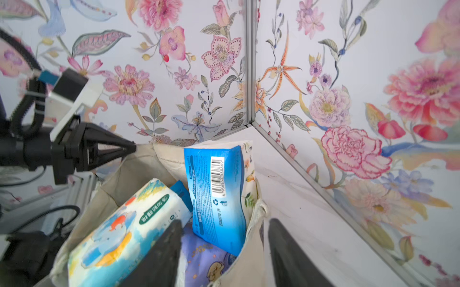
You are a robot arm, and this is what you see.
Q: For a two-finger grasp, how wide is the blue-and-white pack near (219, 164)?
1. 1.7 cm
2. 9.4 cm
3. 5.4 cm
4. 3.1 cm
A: 2
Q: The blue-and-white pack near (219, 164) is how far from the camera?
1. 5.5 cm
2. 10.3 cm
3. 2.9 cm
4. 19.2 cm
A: 4
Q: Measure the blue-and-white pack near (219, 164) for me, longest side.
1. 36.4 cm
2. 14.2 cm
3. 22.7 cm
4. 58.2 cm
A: 2
